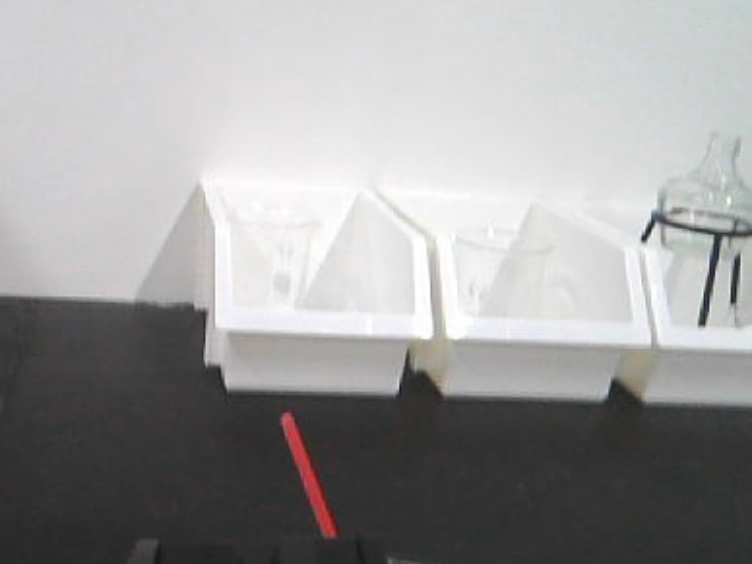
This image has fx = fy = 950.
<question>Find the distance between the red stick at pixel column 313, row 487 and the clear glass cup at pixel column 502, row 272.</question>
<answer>~12.9 inches</answer>
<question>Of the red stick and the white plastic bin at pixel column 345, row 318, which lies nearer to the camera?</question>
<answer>Should be the red stick.</answer>
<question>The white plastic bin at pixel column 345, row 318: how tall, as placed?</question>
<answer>Its top is 4.1 inches up.</answer>
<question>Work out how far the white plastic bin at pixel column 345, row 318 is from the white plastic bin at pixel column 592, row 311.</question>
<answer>It's about 8.1 inches.</answer>
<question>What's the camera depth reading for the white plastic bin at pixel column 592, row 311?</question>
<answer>Estimated at 28.5 inches.</answer>
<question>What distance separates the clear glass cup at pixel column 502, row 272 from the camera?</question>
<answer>It's about 28.1 inches away.</answer>
